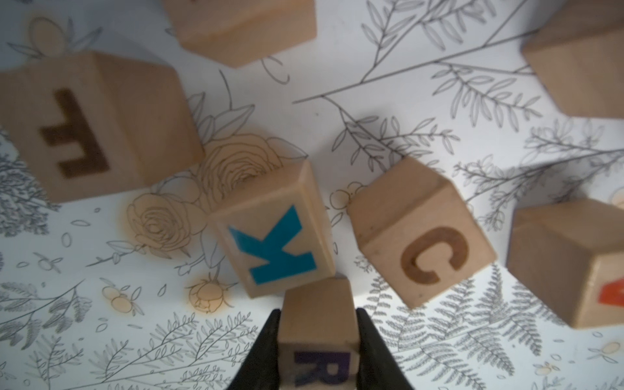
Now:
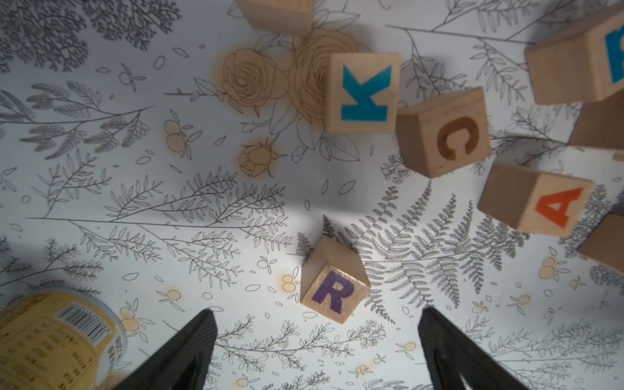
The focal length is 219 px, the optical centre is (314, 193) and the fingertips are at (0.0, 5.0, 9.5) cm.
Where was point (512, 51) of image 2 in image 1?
[498, 57]
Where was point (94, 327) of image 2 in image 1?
out of view
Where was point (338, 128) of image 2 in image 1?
[257, 293]
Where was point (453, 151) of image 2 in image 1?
[433, 273]
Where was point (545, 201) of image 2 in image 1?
[613, 289]
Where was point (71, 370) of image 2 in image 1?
out of view
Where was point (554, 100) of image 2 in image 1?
[594, 113]
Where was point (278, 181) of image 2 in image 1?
[241, 309]
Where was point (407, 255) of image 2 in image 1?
[425, 339]
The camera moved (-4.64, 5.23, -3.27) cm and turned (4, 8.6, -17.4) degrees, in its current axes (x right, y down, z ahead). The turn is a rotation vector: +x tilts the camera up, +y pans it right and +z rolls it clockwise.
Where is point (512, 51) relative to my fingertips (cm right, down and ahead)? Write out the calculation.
In image 1: (498, 57)
Lens distortion: small
Corrected for the turn = (498, 57) rotated by (-4, -8.6, 17.4) degrees = (468, 138)
Disparity in y = 138 − 51 = 87 px
Pixels from centre = 138 − 193 = -55 px
Depth = (focal length × move down − pixels from centre × move ahead) ÷ disparity = (219 × 5.23 − (-55) × (-3.27)) ÷ 87 = (1145.37 − 179.85) ÷ 87 = 965.52 ÷ 87 = 11.1 cm
Right of the camera ≈ 10.0 cm
Down from the camera ≈ -6.8 cm
From the fingertips = (right, down, depth) − fingertips = (10.0, -6.8, 11.1) − (0.0, 5.0, 9.5) = (10.0, -11.8, 1.6) cm
Is that point where the fingertips would close? no
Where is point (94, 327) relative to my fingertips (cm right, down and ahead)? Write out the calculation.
In image 1: out of view, so can't triangulate
Estimated depth ≈ 14.1 cm
Right of the camera ≈ -14.2 cm
Down from the camera ≈ 8.1 cm
From the fingertips = (right, down, depth) − fingertips = (-14.2, 8.1, 14.1) − (0.0, 5.0, 9.5) = (-14.2, 3.1, 4.6) cm
Is that point where the fingertips would close? no
